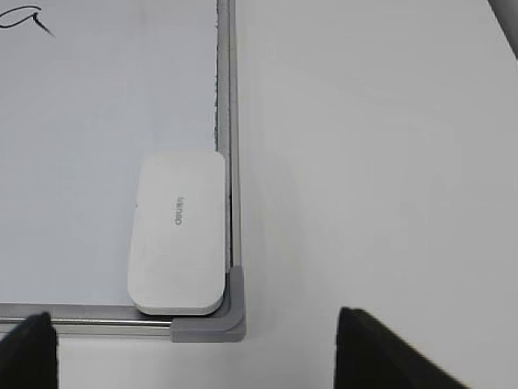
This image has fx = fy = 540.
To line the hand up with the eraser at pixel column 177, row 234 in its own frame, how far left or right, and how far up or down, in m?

0.007 m left / 0.083 m down

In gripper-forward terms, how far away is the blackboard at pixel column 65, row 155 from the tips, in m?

~0.329 m

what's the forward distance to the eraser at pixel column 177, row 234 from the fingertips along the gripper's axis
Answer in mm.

~245 mm

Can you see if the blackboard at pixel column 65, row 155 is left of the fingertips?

yep

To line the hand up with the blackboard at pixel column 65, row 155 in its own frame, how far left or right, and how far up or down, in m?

0.098 m left / 0.050 m down

